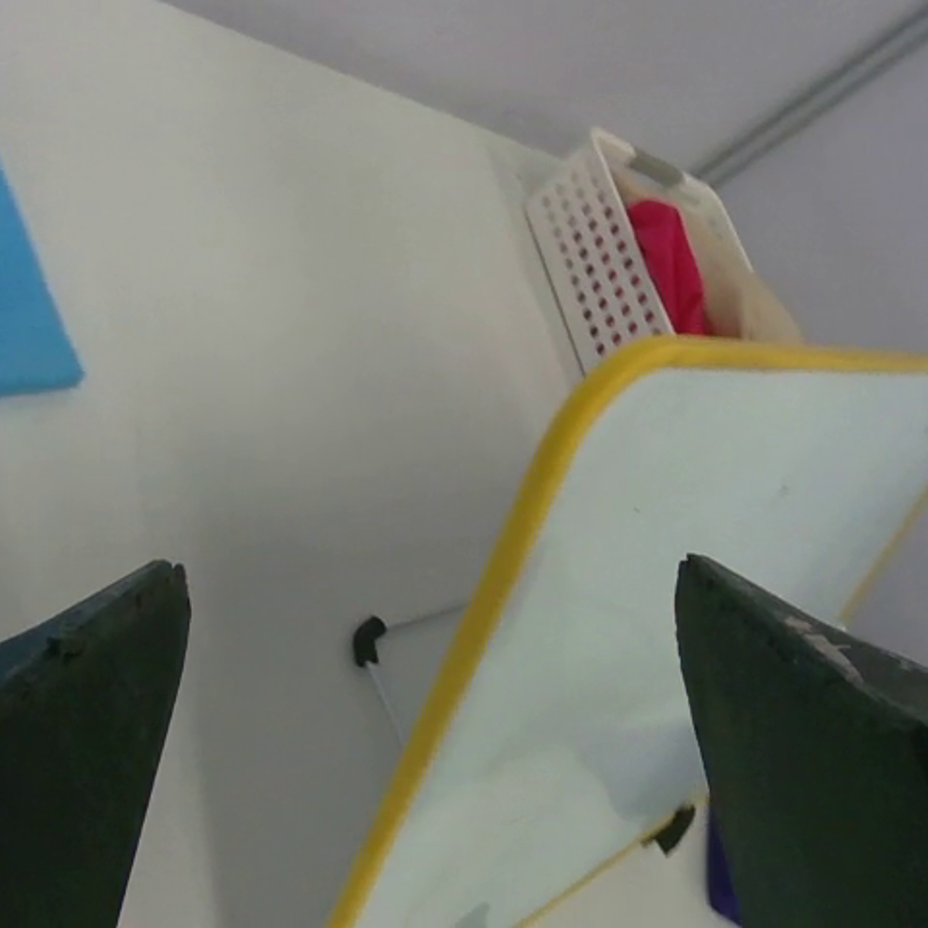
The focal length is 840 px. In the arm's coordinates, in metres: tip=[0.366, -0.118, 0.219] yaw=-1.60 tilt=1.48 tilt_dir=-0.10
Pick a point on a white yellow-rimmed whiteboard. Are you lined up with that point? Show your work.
White yellow-rimmed whiteboard: pixel (758, 455)
Going straight down, the gripper lands at: (53, 779)
Gap right in the picture ≈ 0.113 m
Gap up in the picture ≈ 0.065 m
Picture right, in the arm's axes = (cos(yaw), sin(yaw)) = (cos(-1.60), sin(-1.60)) = (-0.029, -1.000)
Picture up, in the arm's axes = (-sin(yaw), cos(yaw)) = (1.000, -0.029)
Move = gap right × picture right + gap up × picture up = 0.113 × (-0.029, -1.000) + 0.065 × (1.000, -0.029) = (0.062, -0.115) m
Goal = tip + move = (0.366, -0.118) + (0.062, -0.115) = (0.428, -0.233) m
Distance to move = √(0.062² + (-0.115)²) = 0.131 m
Lined up (within 0.02 m)? 0.131 ≥ 0.02, so no
